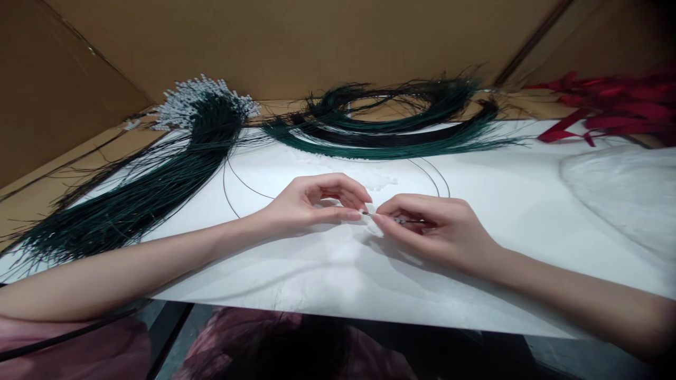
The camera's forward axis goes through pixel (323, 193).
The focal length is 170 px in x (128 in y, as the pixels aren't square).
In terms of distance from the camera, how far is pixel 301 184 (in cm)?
16.2

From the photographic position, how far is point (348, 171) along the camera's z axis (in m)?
0.264

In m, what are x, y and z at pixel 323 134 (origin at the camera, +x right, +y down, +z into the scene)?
(0.000, -0.159, 0.337)

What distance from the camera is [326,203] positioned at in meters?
0.230

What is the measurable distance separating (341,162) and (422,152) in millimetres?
137

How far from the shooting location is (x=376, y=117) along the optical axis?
363 mm

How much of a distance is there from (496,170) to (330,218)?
0.908 feet

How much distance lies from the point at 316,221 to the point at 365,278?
9.1cm

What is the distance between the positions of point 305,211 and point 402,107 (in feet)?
1.314

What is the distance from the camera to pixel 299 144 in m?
0.323

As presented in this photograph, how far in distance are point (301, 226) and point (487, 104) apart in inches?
19.82

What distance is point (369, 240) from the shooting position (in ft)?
0.626

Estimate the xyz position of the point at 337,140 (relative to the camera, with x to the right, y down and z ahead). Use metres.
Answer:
(0.027, -0.138, 0.324)

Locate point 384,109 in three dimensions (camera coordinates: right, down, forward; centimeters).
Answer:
(14.0, -25.7, 38.1)

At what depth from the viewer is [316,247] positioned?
19.1 centimetres

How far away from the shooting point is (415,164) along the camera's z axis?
0.263 m

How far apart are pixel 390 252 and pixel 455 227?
0.079 meters

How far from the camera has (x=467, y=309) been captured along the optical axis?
147 millimetres
